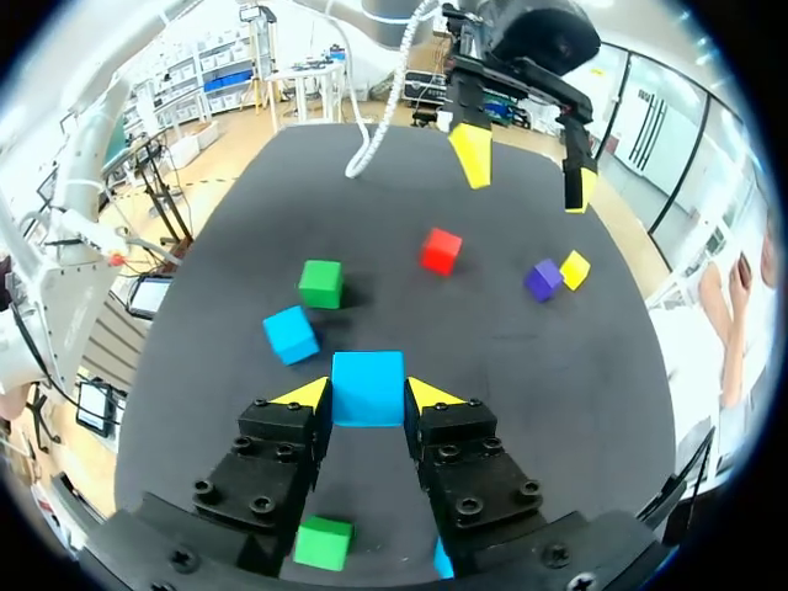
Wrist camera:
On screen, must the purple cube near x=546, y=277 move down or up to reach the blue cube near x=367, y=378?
down

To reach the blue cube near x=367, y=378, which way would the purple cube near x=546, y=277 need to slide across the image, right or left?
left

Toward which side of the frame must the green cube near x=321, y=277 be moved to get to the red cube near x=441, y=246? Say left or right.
right

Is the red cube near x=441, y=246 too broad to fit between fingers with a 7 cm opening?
No.

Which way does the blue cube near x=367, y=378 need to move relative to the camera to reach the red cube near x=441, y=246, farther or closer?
farther

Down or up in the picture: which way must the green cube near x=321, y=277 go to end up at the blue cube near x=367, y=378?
down

